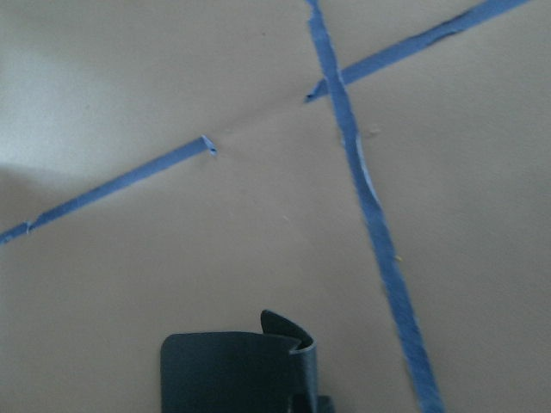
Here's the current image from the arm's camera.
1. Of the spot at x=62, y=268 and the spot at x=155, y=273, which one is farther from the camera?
The spot at x=62, y=268
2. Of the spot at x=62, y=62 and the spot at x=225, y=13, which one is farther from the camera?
The spot at x=62, y=62
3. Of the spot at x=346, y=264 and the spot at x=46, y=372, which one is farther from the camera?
The spot at x=46, y=372
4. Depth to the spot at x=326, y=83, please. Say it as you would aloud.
Two hundred twenty-three millimetres
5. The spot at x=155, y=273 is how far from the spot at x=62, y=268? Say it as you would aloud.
Ninety-two millimetres
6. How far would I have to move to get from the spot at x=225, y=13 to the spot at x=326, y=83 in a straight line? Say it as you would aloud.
Ninety-nine millimetres
